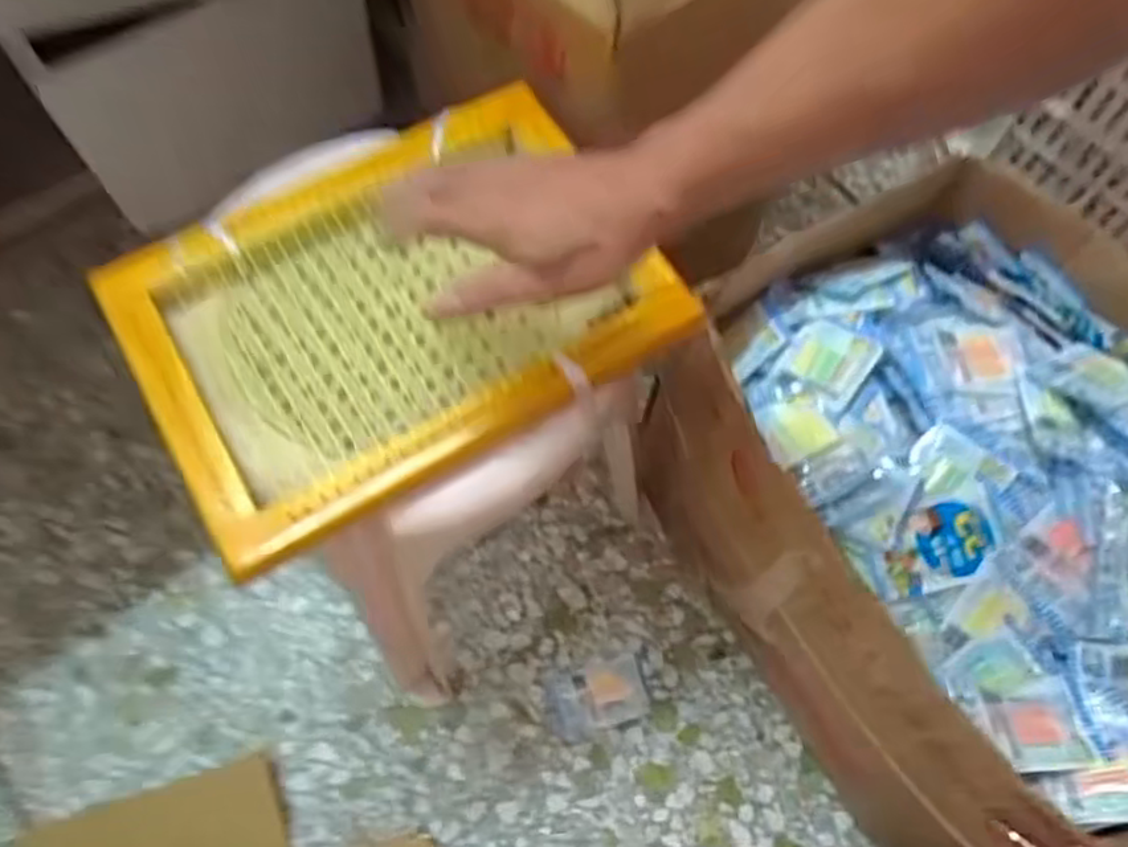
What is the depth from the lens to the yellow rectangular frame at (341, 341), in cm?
59.8
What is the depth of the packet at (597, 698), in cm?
92.8
